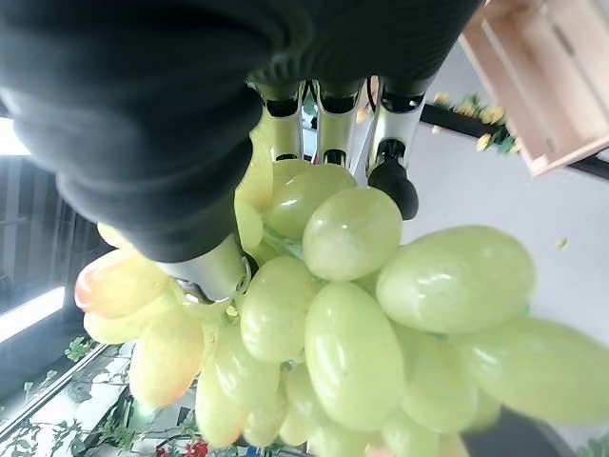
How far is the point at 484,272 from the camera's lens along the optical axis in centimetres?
6.9

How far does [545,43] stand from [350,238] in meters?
0.750

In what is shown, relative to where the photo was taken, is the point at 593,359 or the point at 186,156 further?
the point at 593,359

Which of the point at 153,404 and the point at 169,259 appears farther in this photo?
the point at 153,404

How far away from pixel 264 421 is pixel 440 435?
0.059 m

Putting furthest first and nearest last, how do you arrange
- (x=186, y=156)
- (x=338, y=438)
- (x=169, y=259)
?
1. (x=338, y=438)
2. (x=169, y=259)
3. (x=186, y=156)

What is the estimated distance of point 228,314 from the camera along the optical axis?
0.364ft

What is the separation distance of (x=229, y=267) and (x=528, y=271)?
7.5 cm

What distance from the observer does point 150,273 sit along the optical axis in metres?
0.102

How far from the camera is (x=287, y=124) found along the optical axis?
0.139m

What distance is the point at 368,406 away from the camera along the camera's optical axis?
0.253ft

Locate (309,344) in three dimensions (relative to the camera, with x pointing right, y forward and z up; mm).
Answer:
(6, 86, -29)

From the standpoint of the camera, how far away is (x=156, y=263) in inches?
2.98

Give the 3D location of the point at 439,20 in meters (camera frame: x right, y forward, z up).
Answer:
(0.031, 0.063, 0.047)

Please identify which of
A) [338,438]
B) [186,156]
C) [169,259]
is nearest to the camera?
[186,156]

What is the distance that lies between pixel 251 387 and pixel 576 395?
3.50 inches

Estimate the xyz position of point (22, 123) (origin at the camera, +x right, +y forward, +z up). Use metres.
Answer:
(-0.042, 0.047, 0.019)

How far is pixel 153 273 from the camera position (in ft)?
0.336

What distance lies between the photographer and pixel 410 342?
88mm

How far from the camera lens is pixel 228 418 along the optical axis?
0.357 ft

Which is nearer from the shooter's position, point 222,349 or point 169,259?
point 169,259

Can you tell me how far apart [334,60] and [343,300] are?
0.199 ft
